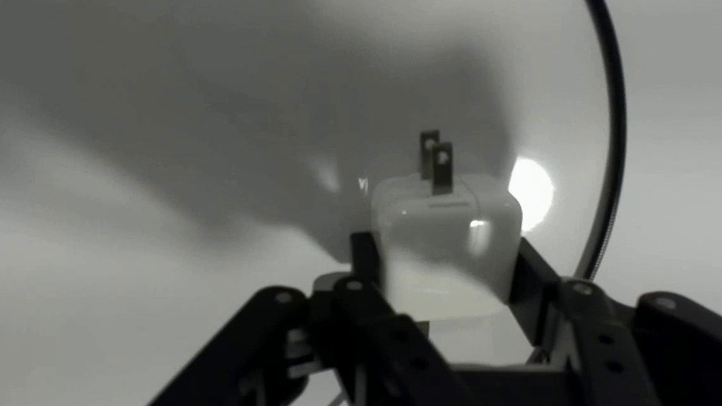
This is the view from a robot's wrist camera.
Camera distance of the point at [425, 242]? (Unit: millimetres) Tell me briefly.
=> Maybe 151 mm.
How far is the point at [717, 264] from me, looking through this camera? (Unit: millimetres) Tell me briefly.
=> 196 mm from the camera.
I want to know how far the point at [428, 210] is from the camera. (Unit: millimetres) Tell me briefly.
=> Looks like 148 mm.
Pick the nearer of the point at [402, 328] and the point at [299, 191]. Tell me briefly.
=> Should be the point at [402, 328].
How much distance separates the camera from the point at [166, 308]? (Unit: millimetres) Tell me briefly.
=> Maybe 185 mm.
Depth to the point at [383, 138], please. (Unit: millimetres) Answer in a sentence.
=> It's roughly 163 mm from the lens.
